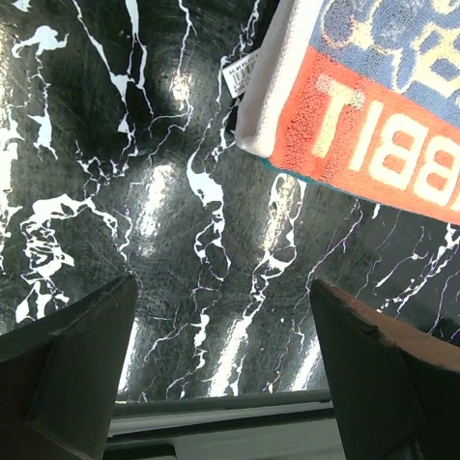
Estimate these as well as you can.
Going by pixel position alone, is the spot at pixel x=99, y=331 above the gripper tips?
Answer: no
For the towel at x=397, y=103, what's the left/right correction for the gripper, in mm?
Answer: 99 mm right
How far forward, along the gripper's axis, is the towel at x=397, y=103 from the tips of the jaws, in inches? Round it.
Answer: 5 in
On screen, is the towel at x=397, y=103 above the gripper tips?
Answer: yes
